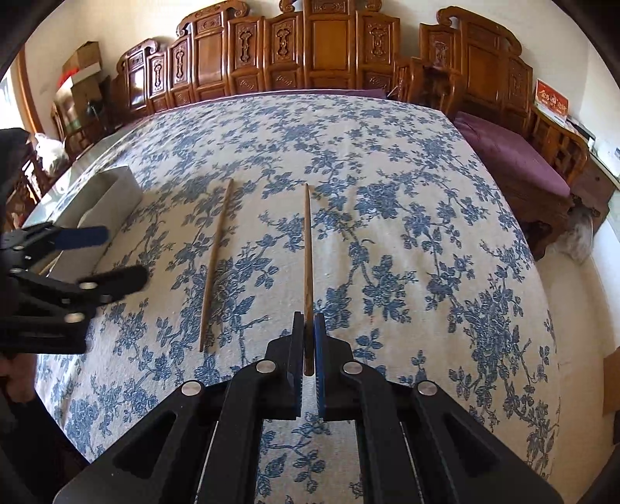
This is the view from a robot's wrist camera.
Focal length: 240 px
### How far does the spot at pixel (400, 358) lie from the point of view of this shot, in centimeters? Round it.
14 centimeters.

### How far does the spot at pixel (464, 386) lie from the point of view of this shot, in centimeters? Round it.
12 centimeters.

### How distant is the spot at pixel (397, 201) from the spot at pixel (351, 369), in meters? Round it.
0.21 meters.

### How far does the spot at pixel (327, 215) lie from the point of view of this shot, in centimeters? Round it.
23 centimeters.

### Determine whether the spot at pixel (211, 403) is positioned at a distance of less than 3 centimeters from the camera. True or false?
False.

